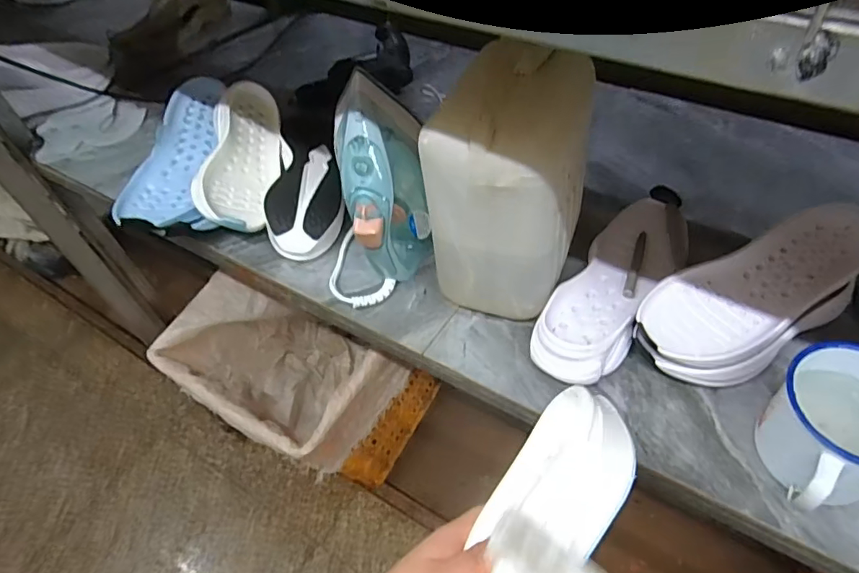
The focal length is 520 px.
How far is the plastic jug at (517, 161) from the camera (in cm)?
52.7
